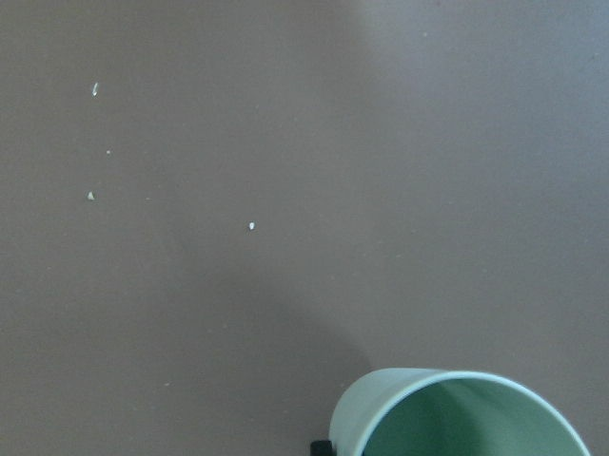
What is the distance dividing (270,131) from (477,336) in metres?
0.165

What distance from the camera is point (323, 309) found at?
0.243 metres

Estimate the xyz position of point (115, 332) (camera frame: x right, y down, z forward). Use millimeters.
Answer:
(-99, 53, 231)

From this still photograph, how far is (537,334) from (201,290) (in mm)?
190

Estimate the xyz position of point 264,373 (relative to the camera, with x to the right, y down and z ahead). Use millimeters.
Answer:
(-22, 76, 235)

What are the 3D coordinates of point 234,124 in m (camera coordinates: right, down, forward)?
(-0.041, -0.061, 0.255)

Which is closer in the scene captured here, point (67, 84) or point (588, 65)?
point (67, 84)

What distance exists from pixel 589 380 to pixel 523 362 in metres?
0.040

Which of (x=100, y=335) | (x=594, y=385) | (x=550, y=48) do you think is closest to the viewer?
(x=100, y=335)

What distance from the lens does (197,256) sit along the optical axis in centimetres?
24.1

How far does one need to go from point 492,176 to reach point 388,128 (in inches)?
2.69

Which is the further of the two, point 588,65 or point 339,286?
point 588,65

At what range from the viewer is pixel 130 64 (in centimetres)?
25.5

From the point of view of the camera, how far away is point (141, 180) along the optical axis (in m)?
0.245

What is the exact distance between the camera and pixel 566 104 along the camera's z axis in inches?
10.92

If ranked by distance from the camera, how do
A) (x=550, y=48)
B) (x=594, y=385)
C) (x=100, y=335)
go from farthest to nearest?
(x=550, y=48) → (x=594, y=385) → (x=100, y=335)

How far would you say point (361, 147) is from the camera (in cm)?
26.0

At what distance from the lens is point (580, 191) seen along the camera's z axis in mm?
269

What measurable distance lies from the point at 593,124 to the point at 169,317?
280 mm

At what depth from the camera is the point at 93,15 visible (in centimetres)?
25.8

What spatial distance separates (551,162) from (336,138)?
13.3 centimetres

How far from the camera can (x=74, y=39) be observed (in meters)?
0.254

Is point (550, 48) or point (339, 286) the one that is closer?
point (339, 286)
